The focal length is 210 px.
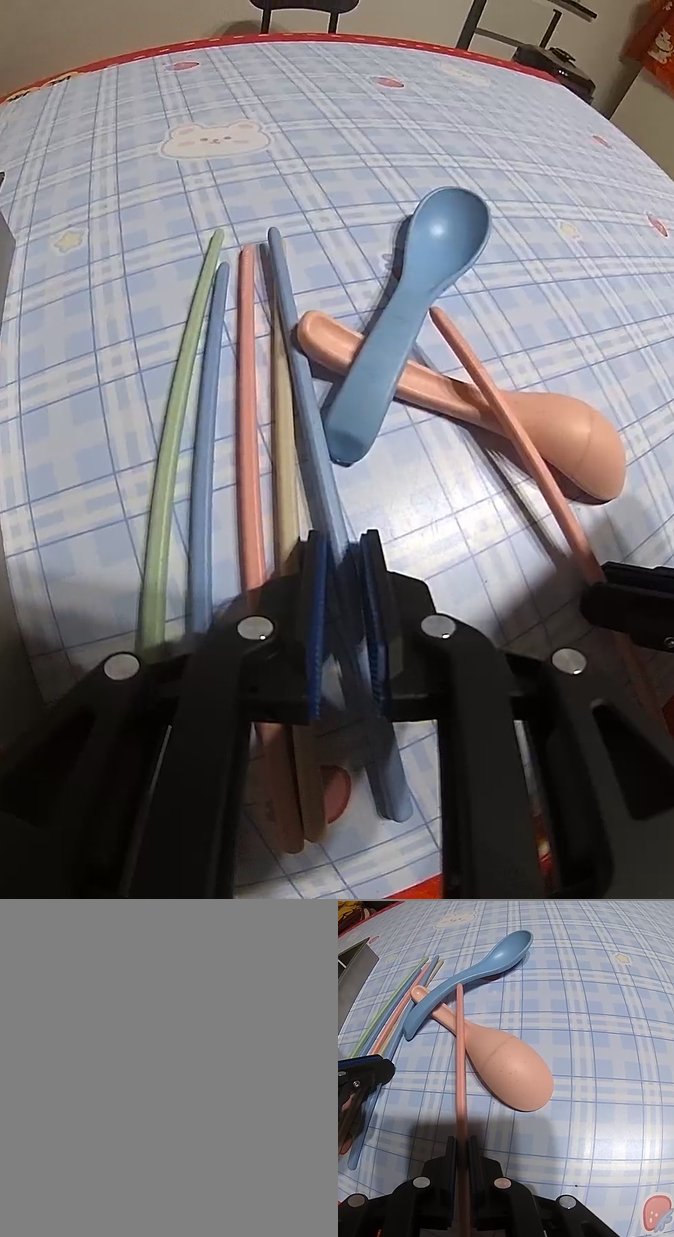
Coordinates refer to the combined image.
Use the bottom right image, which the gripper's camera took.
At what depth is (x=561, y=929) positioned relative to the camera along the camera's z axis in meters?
0.20

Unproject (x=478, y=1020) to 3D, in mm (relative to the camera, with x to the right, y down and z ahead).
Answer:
(-21, -38, 163)

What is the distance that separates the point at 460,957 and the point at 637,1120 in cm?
21.7

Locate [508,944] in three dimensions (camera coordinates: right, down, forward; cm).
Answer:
(0.7, -11.4, 17.2)

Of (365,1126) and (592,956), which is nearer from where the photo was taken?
(365,1126)

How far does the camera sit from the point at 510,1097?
0.411 ft

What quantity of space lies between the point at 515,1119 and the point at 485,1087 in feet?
0.10

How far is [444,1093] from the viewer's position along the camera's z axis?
143mm

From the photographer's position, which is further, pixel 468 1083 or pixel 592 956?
pixel 592 956

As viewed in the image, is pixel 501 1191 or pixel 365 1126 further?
pixel 365 1126

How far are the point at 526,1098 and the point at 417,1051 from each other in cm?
9.8

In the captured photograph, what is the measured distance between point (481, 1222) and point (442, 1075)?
0.11 meters

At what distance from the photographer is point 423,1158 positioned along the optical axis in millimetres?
127

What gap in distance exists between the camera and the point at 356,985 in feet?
0.71

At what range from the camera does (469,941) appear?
0.697 feet

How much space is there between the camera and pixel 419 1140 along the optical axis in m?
0.13

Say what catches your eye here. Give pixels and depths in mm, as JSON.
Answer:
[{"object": "blue spoon", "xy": [463, 976], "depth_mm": 162}, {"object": "upturned pink spoon", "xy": [512, 1072], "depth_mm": 121}, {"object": "blue plaid cloth", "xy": [618, 1065], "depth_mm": 130}, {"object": "single pink chopstick", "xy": [460, 1065], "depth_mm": 140}]

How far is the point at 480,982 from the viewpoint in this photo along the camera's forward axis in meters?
0.18
